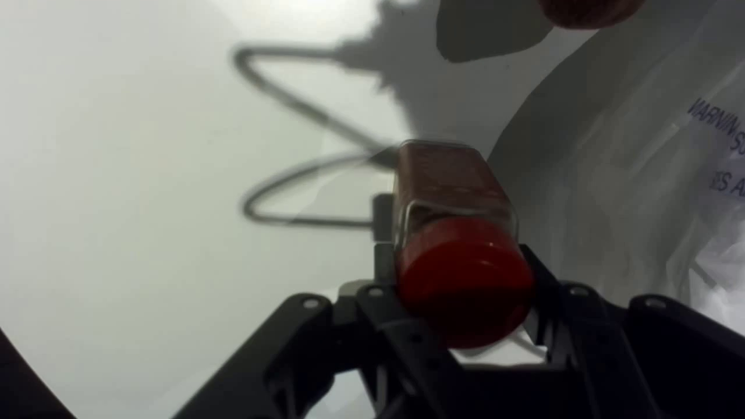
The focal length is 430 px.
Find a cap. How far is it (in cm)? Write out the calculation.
Location: (467, 281)
Edge pixels: (418, 231), (515, 328)
Span in the image = √((515 - 418)² + (328 - 231)²) = 137 px
True span ≈ 4.3 cm
Distance = focal length × true span / span in the image = 430 × 4.3 / 137 = 13.5 cm
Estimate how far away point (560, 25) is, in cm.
14.8
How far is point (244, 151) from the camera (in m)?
0.23
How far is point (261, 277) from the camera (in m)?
0.27
